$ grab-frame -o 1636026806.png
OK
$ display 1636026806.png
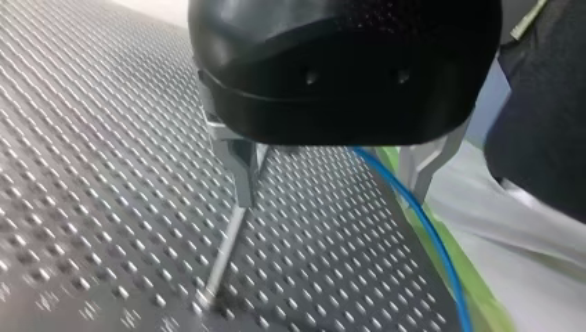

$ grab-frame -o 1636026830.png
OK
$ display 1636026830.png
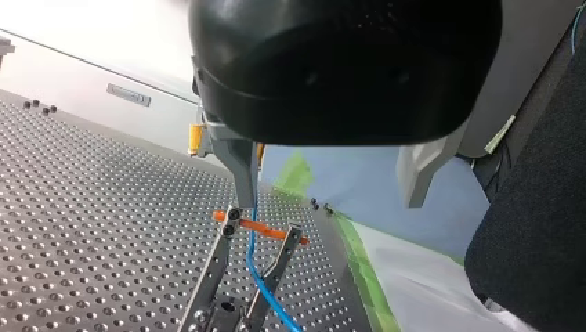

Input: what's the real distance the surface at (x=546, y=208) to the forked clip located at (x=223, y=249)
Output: approximately 74.3 cm
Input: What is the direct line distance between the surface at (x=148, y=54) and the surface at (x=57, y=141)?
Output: approximately 67.2 cm
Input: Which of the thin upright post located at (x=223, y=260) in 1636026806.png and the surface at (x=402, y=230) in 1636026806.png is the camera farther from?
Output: the surface at (x=402, y=230) in 1636026806.png
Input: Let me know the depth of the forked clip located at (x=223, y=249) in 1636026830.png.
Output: approximately 16.5 cm
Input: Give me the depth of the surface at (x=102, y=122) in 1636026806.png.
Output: approximately 37.4 cm
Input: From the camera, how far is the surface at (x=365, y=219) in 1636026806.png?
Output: approximately 40.8 cm
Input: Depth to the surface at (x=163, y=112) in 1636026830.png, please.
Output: approximately 122.2 cm
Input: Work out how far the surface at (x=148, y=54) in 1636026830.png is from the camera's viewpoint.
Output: approximately 120.3 cm
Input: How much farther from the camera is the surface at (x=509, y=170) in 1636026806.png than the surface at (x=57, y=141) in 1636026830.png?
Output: 19.7 cm
